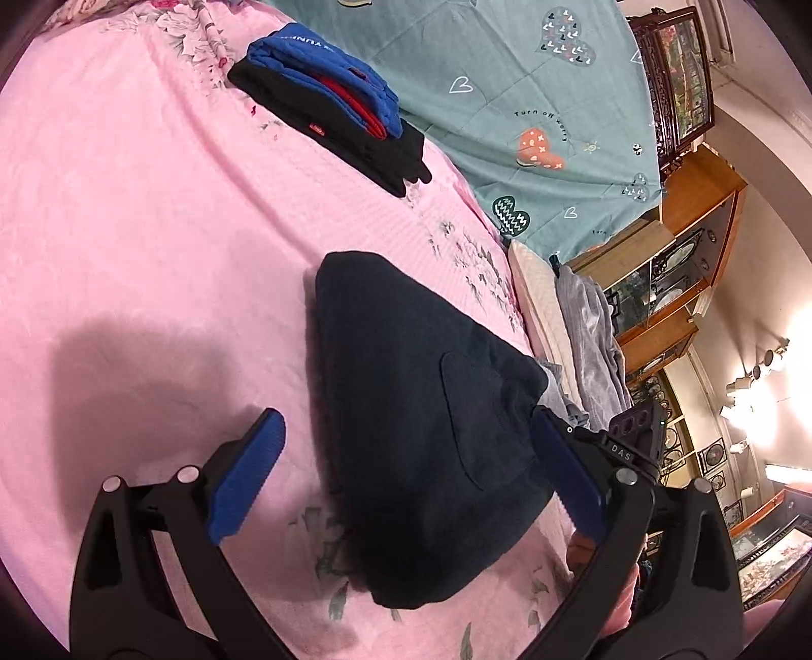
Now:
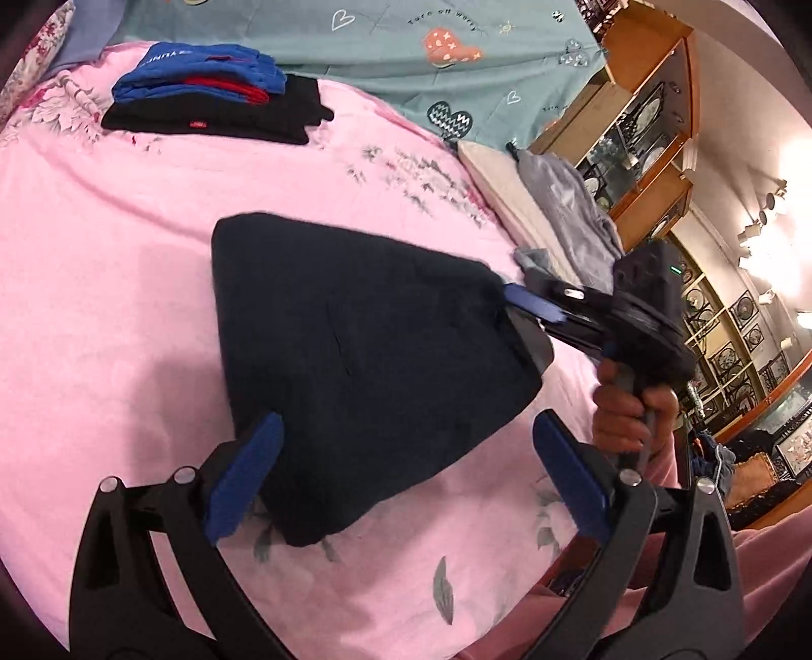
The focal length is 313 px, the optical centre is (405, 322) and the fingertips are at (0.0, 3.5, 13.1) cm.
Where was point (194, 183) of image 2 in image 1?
[304, 189]
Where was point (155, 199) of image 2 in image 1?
[264, 185]
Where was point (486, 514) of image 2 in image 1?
[500, 592]
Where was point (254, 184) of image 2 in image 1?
[355, 218]
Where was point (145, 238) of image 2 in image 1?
[247, 223]
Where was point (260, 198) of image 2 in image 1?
[359, 236]
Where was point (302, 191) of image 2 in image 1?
[394, 246]
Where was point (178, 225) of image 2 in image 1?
[285, 227]
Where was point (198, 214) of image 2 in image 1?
[304, 225]
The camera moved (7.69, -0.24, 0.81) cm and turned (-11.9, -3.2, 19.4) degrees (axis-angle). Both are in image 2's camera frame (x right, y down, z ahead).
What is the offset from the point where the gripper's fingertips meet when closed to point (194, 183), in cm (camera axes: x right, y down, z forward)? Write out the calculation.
Same point in image 1: (304, 189)
Lens distortion: too large to triangulate
Depth ≈ 21.6 cm
Right of the camera ≈ -19.2 cm
Down from the camera ≈ -12.7 cm
From the fingertips = (right, down, depth) - fingertips = (-19.2, -12.7, 21.6) - (0.0, 3.5, 13.1) = (-19.2, -16.2, 8.5) cm
Is that point where the fingertips would close? no
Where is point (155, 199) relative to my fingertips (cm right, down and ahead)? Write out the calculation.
Same point in image 1: (264, 185)
Lens distortion: too large to triangulate
Depth ≈ 18.1 cm
Right of the camera ≈ -20.7 cm
Down from the camera ≈ -10.2 cm
From the fingertips = (right, down, depth) - fingertips = (-20.7, -10.2, 18.1) - (0.0, 3.5, 13.1) = (-20.7, -13.7, 5.0) cm
Is that point where the fingertips would close? no
